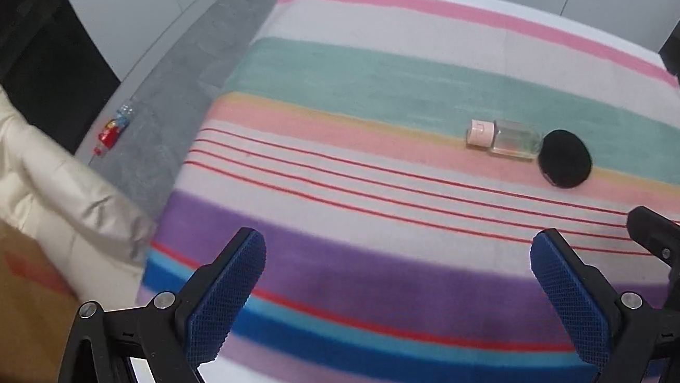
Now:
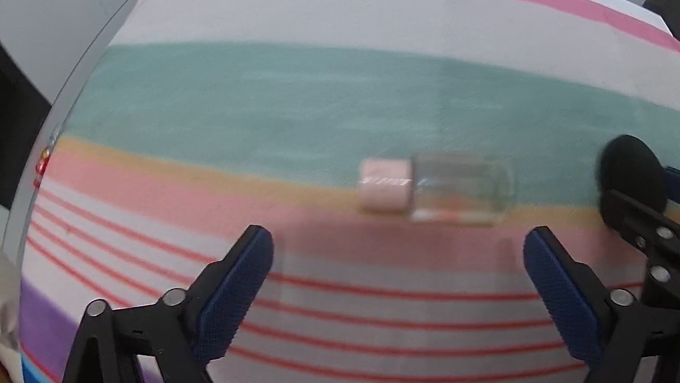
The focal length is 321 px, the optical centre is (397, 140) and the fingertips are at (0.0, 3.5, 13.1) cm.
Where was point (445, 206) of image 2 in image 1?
[508, 148]
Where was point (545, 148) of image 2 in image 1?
[560, 129]
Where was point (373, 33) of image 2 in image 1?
[465, 57]
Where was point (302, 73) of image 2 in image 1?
[426, 76]
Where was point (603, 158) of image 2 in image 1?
[595, 140]
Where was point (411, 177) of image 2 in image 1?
[494, 131]
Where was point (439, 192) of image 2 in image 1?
[505, 141]
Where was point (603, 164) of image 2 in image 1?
[595, 143]
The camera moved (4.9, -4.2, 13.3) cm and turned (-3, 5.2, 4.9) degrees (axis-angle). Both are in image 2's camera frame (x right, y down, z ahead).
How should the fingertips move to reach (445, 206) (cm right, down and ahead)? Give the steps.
Match in image 1: (508, 148)
Lens distortion: small
Corrected for the turn = (508, 148) rotated by (3, -5.2, -4.9) degrees = (476, 123)
Disparity in y = 123 - 206 = -83 px
Pixels from centre = 123 - 140 = -17 px
Depth = (focal length · move down - pixels from centre · move ahead) / disparity = (321 · (-4.2) - (-17) · 13.3) / (-83) = (-1348.2 - (-226.1)) / (-83) = -1122.1 / (-83) = 13.5 cm
Right of the camera = (x - centre x) · depth / focal length = (445 - 397) · 13.5 / 321 = 2.0 cm
Down from the camera = (y - centre y) · depth / focal length = (206 - 140) · 13.5 / 321 = 2.8 cm
Offset = (right, down, depth) - fingertips = (2.0, 2.8, 13.5) - (0.0, 3.5, 13.1) = (2.0, -0.7, 0.4) cm
Would closing now pinch that exact spot? maybe
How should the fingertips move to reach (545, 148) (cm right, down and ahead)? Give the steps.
Match in image 1: (560, 129)
Lens distortion: too large to triangulate
Depth by eye ≈ 16.0 cm
Right of the camera ≈ 8.0 cm
Down from the camera ≈ 0.5 cm
Offset = (right, down, depth) - fingertips = (8.0, 0.5, 16.0) - (0.0, 3.5, 13.1) = (8.0, -3.0, 2.9) cm
Would closing now pinch that exact spot? no
